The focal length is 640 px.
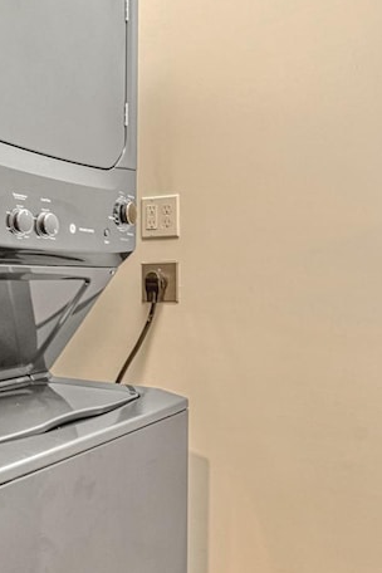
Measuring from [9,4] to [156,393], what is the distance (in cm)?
87

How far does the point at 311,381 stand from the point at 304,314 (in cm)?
17

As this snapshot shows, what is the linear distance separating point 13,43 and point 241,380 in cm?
98

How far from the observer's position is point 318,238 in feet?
5.27

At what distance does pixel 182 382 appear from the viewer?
1779 mm

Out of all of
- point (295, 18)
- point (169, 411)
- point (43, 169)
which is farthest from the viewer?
point (295, 18)

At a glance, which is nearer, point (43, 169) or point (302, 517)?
point (43, 169)

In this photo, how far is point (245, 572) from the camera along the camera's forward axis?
1664 millimetres

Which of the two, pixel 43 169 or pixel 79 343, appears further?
pixel 79 343

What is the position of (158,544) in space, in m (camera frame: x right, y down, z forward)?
(-0.07, 0.56, 1.36)

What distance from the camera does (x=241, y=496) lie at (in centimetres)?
168

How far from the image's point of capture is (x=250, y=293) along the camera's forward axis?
169 centimetres

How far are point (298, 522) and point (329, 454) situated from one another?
197 millimetres

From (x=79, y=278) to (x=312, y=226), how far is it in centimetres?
59

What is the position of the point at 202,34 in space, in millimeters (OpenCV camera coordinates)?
(28, -675, 1788)

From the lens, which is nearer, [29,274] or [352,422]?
[29,274]

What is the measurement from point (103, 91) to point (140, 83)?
521mm

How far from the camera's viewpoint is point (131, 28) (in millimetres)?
1521

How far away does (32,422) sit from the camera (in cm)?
115

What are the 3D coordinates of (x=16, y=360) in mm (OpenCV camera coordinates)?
(-426, 181, 1533)

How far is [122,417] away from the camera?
1.27 m

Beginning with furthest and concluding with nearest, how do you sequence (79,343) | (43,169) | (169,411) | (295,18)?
(79,343) → (295,18) → (169,411) → (43,169)

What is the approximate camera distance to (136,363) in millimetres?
1862
